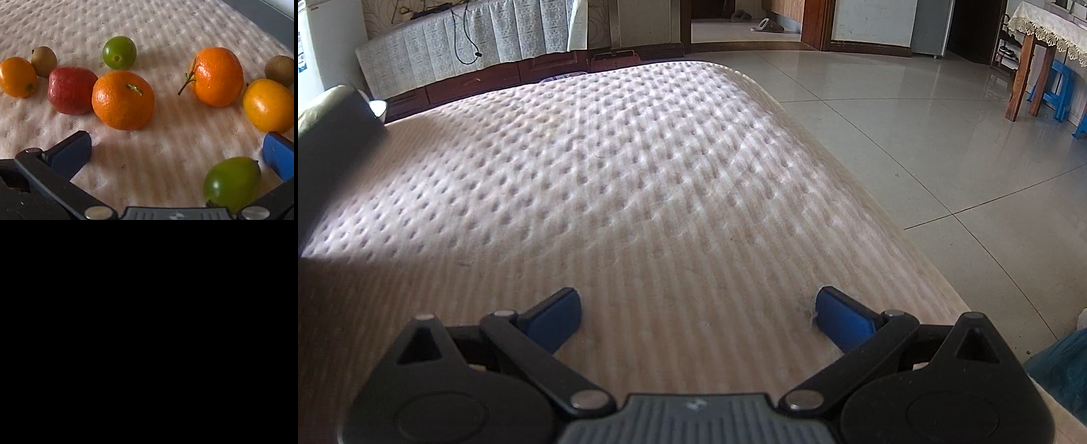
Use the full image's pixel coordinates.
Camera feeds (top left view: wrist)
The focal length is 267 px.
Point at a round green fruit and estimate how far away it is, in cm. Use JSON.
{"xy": [119, 53], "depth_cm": 19.7}
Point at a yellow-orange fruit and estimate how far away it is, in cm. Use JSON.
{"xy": [270, 106], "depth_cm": 14.9}
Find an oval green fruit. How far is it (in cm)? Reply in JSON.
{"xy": [232, 184], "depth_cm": 11.4}
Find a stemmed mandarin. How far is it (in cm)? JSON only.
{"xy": [216, 77], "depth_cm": 16.0}
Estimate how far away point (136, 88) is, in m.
0.151
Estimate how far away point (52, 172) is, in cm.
8.0
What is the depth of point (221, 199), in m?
0.112
